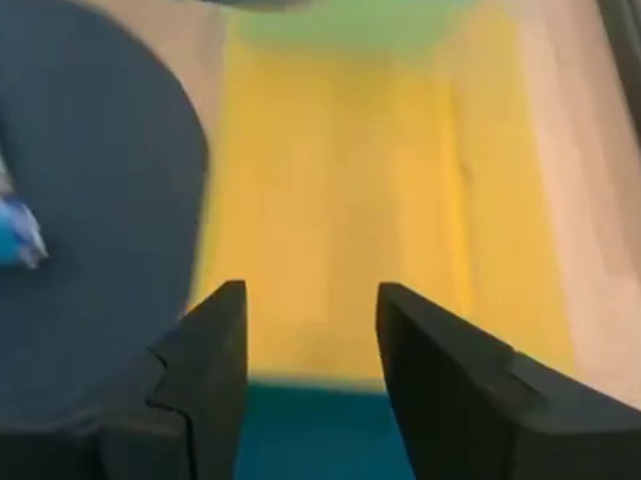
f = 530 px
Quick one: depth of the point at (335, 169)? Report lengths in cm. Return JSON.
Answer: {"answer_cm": 36.9}
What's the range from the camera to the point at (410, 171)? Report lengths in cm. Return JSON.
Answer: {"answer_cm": 38.1}
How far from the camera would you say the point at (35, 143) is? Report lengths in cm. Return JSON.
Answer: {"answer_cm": 32.7}
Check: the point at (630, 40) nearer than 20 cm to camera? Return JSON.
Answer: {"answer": false}
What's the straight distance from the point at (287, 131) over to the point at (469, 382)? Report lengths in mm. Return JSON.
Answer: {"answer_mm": 321}
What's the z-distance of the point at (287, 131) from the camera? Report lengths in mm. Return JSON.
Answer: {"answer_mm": 372}
